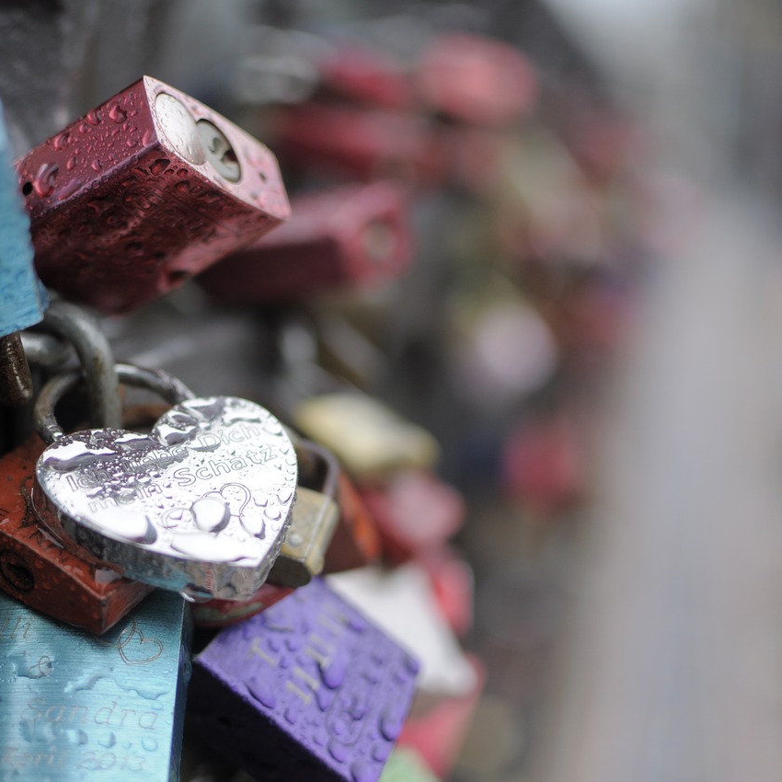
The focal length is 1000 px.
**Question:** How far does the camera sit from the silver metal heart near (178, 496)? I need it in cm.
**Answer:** 14.9 centimetres

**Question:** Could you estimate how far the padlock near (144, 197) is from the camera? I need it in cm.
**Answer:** 15.8 centimetres

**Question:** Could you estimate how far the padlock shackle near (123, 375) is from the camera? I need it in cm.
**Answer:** 18.5 centimetres

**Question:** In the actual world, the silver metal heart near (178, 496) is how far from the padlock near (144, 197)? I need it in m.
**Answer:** 0.048 metres

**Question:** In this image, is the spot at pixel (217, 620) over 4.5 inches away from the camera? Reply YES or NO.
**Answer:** YES

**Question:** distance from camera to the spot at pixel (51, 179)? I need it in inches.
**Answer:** 6.3 inches

